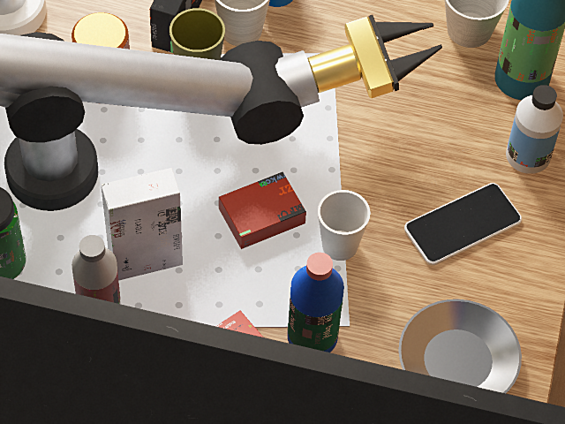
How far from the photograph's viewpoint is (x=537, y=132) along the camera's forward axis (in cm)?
211.8

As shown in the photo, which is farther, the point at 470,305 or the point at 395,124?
the point at 395,124

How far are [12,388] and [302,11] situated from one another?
35.28 inches

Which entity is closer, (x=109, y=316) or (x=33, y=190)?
(x=109, y=316)

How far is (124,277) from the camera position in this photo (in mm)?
2084

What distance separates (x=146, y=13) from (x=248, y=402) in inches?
36.87

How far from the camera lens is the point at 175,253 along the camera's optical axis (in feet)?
6.796

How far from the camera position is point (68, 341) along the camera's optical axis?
1501mm

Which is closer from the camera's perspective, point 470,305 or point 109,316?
point 109,316

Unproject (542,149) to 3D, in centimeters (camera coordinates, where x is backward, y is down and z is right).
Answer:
(-215.1, -8.1, 33.6)

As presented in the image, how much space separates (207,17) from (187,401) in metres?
0.775

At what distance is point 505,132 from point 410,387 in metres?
0.866

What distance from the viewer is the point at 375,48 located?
6.994 feet

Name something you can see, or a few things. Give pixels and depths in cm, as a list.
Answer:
- phone [463,223]: 214.1 cm
- bottle [95,270]: 196.1 cm

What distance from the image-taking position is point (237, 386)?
1494mm

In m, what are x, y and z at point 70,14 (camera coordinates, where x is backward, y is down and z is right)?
(-2.316, -0.275, -0.296)

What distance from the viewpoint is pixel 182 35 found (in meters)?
2.207

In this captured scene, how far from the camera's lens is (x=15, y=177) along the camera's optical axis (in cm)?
212.3
